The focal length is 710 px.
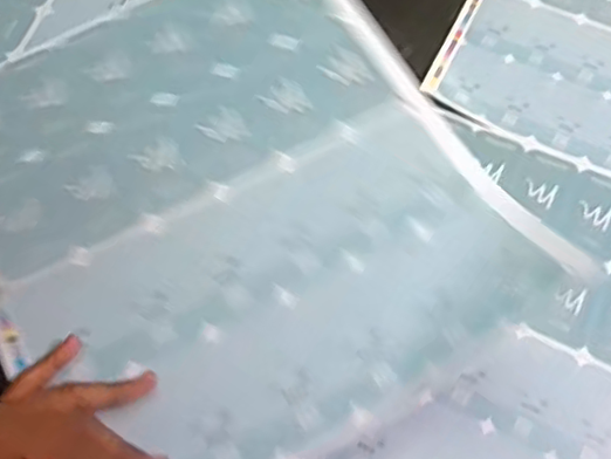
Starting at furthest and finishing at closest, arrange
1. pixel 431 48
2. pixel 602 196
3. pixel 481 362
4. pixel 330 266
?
pixel 431 48 > pixel 602 196 > pixel 481 362 > pixel 330 266

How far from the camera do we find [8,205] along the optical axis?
0.51 meters

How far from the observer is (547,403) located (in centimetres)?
62.5

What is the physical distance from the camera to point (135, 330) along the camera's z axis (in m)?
0.46

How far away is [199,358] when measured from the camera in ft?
1.50

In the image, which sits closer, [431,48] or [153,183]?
[153,183]

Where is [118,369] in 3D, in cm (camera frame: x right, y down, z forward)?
(-11.9, 8.9, 44.7)

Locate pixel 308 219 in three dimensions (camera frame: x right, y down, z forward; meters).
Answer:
(0.001, -0.007, 0.517)

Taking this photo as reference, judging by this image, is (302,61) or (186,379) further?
(302,61)

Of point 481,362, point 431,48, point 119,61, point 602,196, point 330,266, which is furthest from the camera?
point 431,48

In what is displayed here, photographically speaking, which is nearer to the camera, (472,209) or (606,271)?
(472,209)

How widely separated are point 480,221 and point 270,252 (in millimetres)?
147

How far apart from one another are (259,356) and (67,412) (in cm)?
12.5

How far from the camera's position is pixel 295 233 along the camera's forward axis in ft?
1.68

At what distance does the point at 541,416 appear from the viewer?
2.032ft

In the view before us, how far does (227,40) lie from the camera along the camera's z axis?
1.887 feet

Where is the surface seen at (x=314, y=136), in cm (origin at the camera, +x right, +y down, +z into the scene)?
(0.6, -7.2, 55.0)

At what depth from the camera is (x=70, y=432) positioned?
38.4cm

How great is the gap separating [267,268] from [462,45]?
1.433 feet

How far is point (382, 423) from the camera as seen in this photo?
1.977 ft

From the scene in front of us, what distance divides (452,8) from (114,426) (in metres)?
0.63

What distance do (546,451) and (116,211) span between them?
399 mm

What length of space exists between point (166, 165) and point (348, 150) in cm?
13.8
